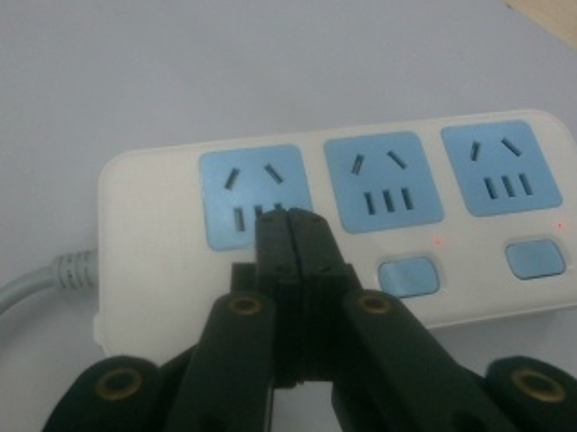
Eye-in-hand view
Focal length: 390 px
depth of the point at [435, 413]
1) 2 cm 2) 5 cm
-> 2) 5 cm
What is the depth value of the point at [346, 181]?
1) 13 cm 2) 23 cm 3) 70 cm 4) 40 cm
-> 1) 13 cm
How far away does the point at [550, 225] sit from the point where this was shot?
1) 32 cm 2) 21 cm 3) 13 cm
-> 3) 13 cm
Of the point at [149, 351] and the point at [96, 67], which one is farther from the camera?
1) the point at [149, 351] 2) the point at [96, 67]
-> 2) the point at [96, 67]
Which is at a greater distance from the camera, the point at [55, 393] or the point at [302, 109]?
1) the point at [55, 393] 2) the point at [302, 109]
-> 2) the point at [302, 109]
